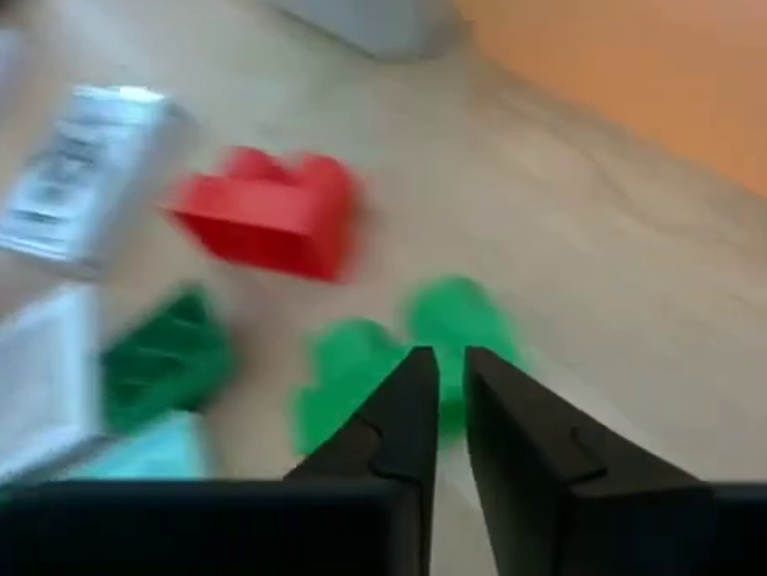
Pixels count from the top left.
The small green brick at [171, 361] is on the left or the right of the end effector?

Left

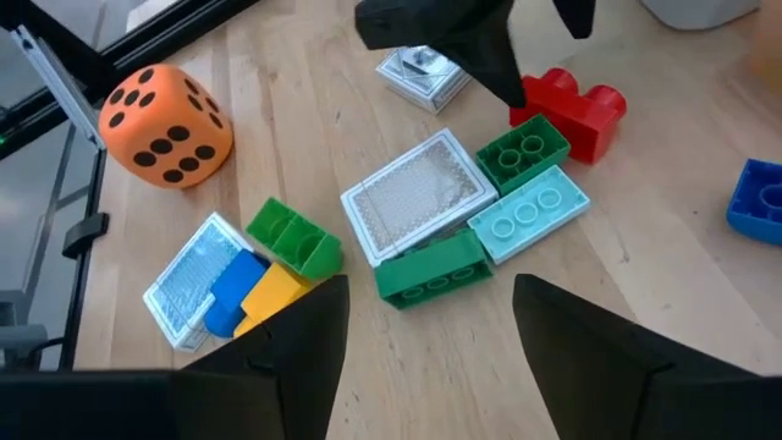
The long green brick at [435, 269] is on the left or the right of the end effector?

Right

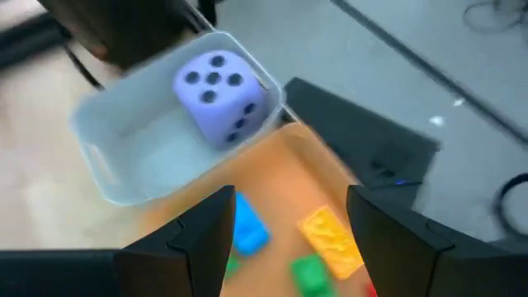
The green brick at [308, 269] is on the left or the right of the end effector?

Right

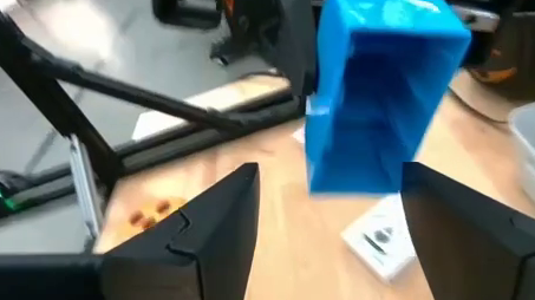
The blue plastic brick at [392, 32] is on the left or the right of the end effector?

Right

